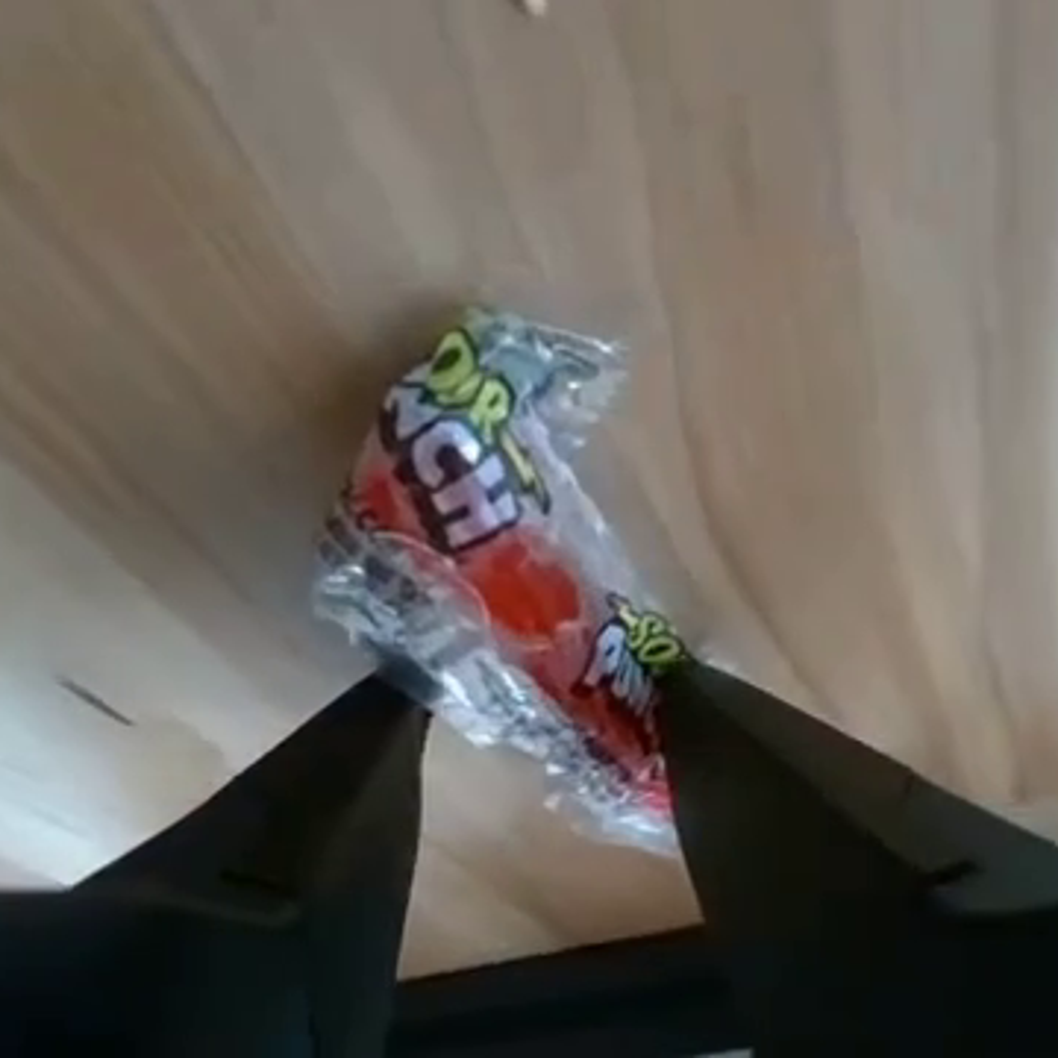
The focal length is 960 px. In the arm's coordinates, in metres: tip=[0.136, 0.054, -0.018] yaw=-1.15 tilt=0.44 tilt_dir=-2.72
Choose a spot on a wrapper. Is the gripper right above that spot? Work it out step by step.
Wrapper: at (577, 733)
Spot straight below the gripper: (555, 693)
Error right in the picture ≈ 0.001 m
Error up in the picture ≈ 0.006 m (measured parallel to the ground, though from here the point appears below the landing spot)
Picture right, in the arm's axes = (cos(yaw), sin(yaw)) = (cos(-1.15), sin(-1.15)) = (0.408, -0.913)
Picture up, in the arm's axes = (-sin(yaw), cos(yaw)) = (0.913, 0.408)
Move = error right × picture right + error up × picture up = 0.001 × (0.408, -0.913) + 0.006 × (0.913, 0.408) = (0.006, 0.002) m
Target = tip + move = (0.136, 0.054) + (0.006, 0.002) = (0.142, 0.056) m
Length of the move = √(0.006² + 0.002²) = 0.006 m
Lined up (within 0.02 m)? 0.006 < 0.02, so yes
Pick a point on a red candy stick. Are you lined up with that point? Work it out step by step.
Red candy stick: at (504, 574)
Spot straight below the gripper: (555, 693)
Error right in the picture ≈ -0.008 m
Error up in the picture ≈ 0.030 m
Picture right, in the arm's axes = (cos(yaw), sin(yaw)) = (cos(-1.15), sin(-1.15)) = (0.408, -0.913)
Picture up, in the arm's axes = (-sin(yaw), cos(yaw)) = (0.913, 0.408)
Move = error right × picture right + error up × picture up = -0.008 × (0.408, -0.913) + 0.030 × (0.913, 0.408) = (0.024, 0.020) m
Target = tip + move = (0.136, 0.054) + (0.024, 0.020) = (0.160, 0.074) m
Length of the move = √(0.024² + 0.020²) = 0.031 m
Lined up (within 0.02 m)? 0.031 ≥ 0.02, so no
